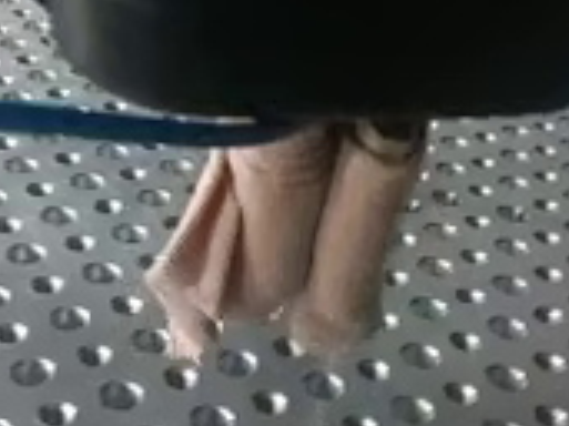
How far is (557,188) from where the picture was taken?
0.330m

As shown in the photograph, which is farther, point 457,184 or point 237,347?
point 457,184

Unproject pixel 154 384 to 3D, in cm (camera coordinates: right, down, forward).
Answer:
(-2.9, 3.8, 22.1)

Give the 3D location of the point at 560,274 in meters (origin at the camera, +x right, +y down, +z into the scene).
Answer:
(0.077, 0.017, 0.285)

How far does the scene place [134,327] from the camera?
23.8 centimetres

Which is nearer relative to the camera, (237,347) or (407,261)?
(237,347)

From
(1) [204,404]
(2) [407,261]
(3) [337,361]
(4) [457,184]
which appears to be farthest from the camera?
(4) [457,184]

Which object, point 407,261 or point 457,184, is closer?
point 407,261

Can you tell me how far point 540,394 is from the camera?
23.8 cm

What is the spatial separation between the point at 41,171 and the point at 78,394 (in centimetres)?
9.8

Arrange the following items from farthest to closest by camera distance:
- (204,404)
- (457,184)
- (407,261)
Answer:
(457,184) > (407,261) > (204,404)

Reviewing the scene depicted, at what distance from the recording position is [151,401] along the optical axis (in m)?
0.216

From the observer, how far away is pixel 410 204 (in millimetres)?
308

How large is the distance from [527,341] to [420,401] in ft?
0.134

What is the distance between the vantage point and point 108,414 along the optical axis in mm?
210

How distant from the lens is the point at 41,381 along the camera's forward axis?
219 mm

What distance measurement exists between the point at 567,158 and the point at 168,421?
0.193 metres

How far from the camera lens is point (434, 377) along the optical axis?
0.779ft

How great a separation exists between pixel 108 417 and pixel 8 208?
8.8 centimetres

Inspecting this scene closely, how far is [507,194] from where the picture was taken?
32.0cm

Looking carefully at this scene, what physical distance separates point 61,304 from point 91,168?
6.8cm

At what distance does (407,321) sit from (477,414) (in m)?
0.035

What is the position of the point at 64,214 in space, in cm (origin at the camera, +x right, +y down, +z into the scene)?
(-6.1, 0.0, 27.9)
